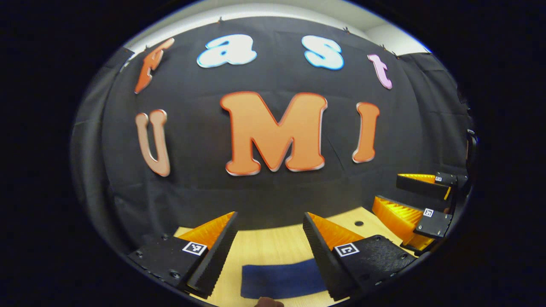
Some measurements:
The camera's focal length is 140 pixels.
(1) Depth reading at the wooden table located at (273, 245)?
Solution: about 22.4 inches
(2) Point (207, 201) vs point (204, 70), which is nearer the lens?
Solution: point (204, 70)
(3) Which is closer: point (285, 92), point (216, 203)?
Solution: point (285, 92)
